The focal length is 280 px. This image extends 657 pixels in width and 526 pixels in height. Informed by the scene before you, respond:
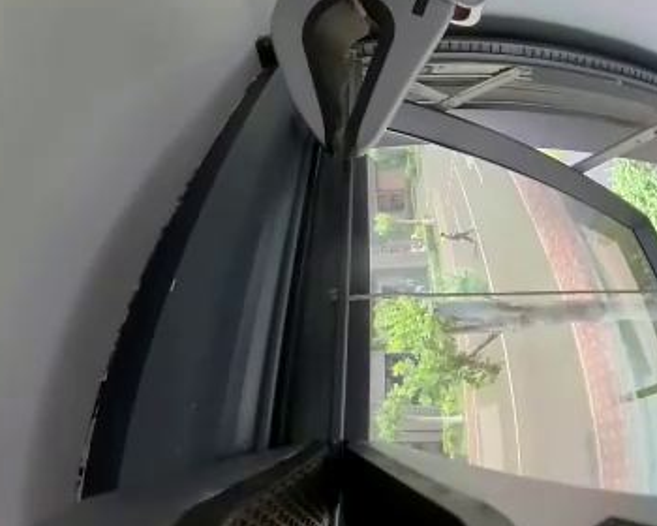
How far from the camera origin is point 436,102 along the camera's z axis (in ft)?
1.437

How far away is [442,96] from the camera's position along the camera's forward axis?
429 millimetres

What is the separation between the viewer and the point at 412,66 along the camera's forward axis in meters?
0.136

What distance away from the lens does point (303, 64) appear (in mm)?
150

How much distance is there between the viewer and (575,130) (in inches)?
17.22

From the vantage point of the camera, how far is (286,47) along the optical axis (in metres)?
0.148

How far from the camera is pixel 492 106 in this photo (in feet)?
1.455
